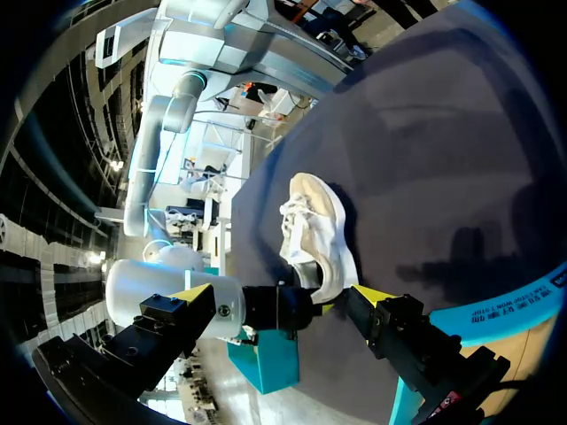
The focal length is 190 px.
<question>In terms of distance from the camera, does the surface at [261, 124] exceed the surface at [226, 97]?
Options: Yes | No</question>
<answer>Yes</answer>
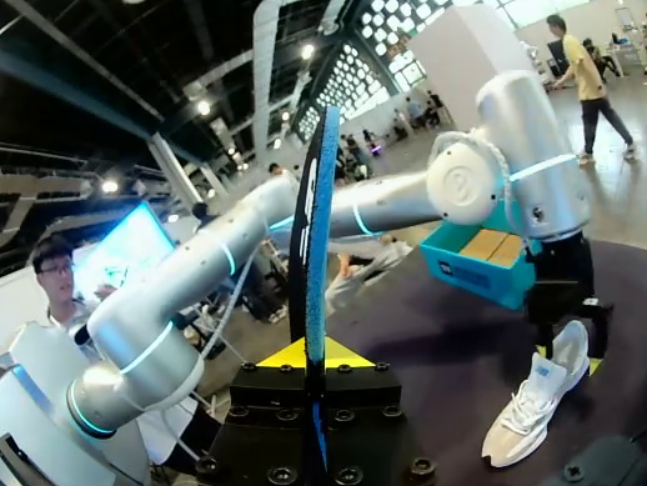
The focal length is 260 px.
<question>In terms of distance from the camera, does the surface at [176, 116] exceed the surface at [160, 191]?
Options: Yes | No</question>
<answer>No</answer>
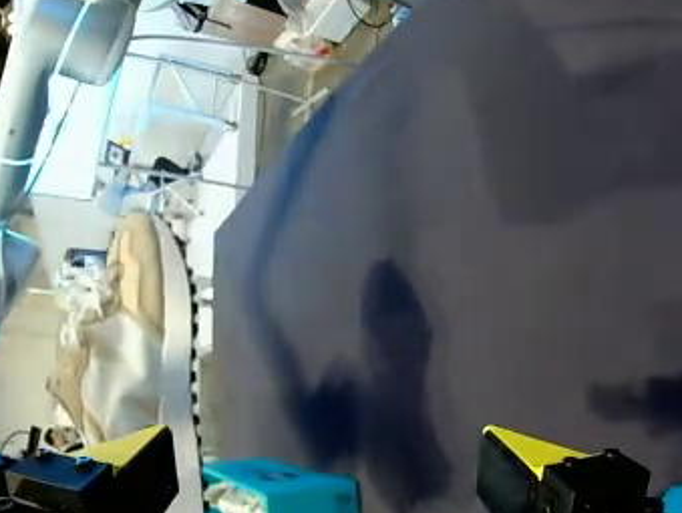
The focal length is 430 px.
<question>In terms of distance from the camera, does the surface at [642, 347] exceed the surface at [588, 316]?
Options: Yes | No</question>
<answer>No</answer>
